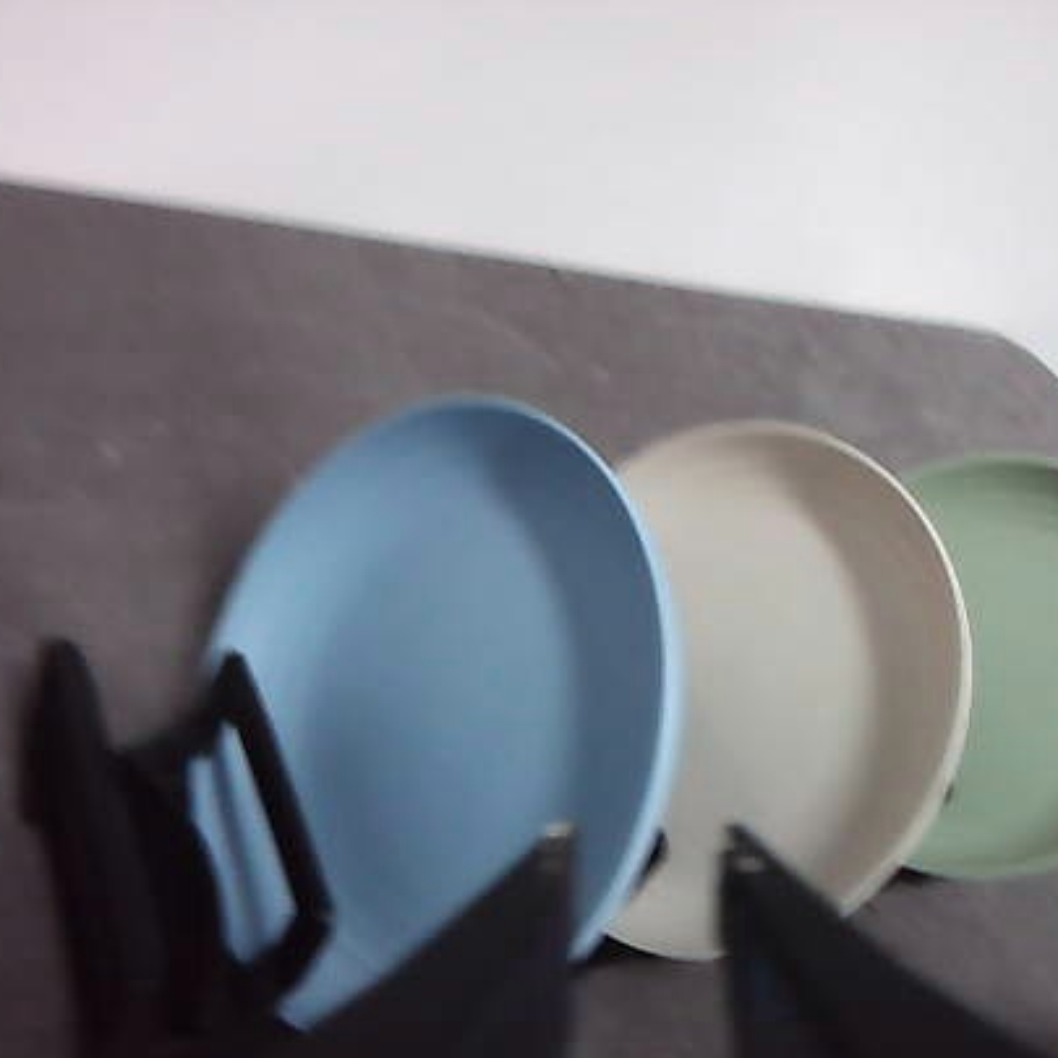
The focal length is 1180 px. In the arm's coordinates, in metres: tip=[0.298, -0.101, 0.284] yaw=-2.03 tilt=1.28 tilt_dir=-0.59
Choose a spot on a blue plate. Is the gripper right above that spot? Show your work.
Blue plate: at (453, 617)
Going straight down, the gripper lands: below the image
Offset right in the image: about -0.004 m
Offset up in the image: about 0.221 m
Image right, in the arm's axes = (cos(yaw), sin(yaw)) = (cos(-2.03), sin(-2.03)) = (-0.443, -0.896)
Image up, in the arm's axes = (-sin(yaw), cos(yaw)) = (0.896, -0.443)
Move = offset right * image right + offset up * image up = -0.004 * (-0.443, -0.896) + 0.221 * (0.896, -0.443) = (0.200, -0.094) m
Target = tip + move = (0.298, -0.101) + (0.200, -0.094) = (0.498, -0.195) m
Distance to move = sqrt(0.200^2 + (-0.094)^2) = 0.221 m
Lined up (within 0.02 m)? 0.221 >= 0.02, so no
